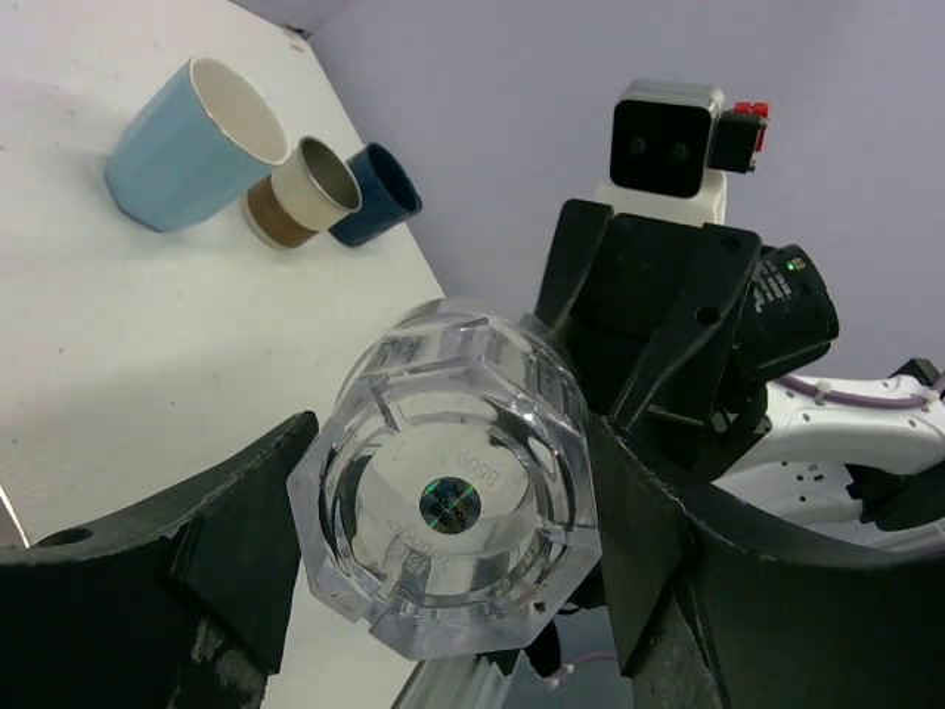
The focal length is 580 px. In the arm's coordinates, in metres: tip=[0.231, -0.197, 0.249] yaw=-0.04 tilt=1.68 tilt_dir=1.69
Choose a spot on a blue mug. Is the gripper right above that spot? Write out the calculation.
Blue mug: pixel (208, 136)
Where the gripper would land: left of the image
Gap right in the image ≈ -0.097 m (measured in the arm's xy plane; from this camera angle, the point appears right of the landing spot)
Gap up in the image ≈ 0.266 m
Image right, in the arm's axes = (cos(yaw), sin(yaw)) = (cos(-0.04), sin(-0.04)) = (0.999, -0.040)
Image up, in the arm's axes = (-sin(yaw), cos(yaw)) = (0.040, 0.999)
Move = gap right × image right + gap up × image up = -0.097 × (0.999, -0.040) + 0.266 × (0.040, 0.999) = (-0.086, 0.270) m
New position = tip + move = (0.231, -0.197) + (-0.086, 0.270) = (0.145, 0.073) m
Length of the move = √((-0.086)² + 0.270²) = 0.283 m
Lined up (within 0.02 m)? 0.283 ≥ 0.02, so no
